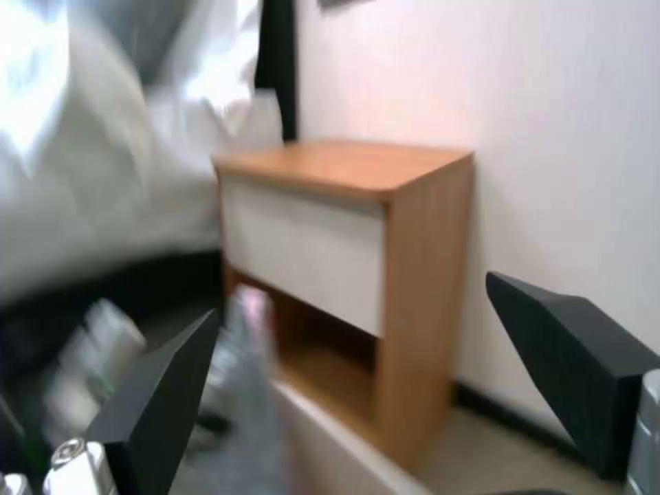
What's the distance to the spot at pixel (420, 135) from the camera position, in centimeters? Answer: 71.0cm
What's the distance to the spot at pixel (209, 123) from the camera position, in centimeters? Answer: 70.7cm
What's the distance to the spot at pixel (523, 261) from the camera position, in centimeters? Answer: 62.6cm
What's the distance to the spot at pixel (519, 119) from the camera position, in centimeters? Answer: 58.6cm
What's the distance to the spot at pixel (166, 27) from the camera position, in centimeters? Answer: 72.6cm
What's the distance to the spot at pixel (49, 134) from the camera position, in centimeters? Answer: 42.3cm
